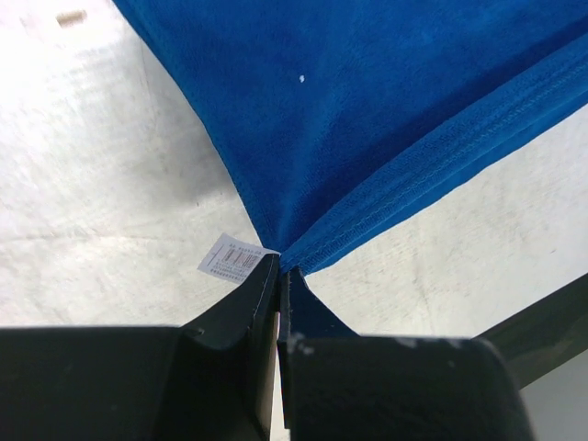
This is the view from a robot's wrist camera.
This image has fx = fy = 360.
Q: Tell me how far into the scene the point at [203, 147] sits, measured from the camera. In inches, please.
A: It's 7.8 in away.
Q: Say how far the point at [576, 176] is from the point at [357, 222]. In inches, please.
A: I'd say 10.7 in.
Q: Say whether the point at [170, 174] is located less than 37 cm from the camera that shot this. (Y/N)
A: Y.
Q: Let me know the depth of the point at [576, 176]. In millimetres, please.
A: Its depth is about 310 mm.
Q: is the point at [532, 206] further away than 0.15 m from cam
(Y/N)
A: Y.
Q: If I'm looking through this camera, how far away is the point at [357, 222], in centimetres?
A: Roughly 15.6 cm.
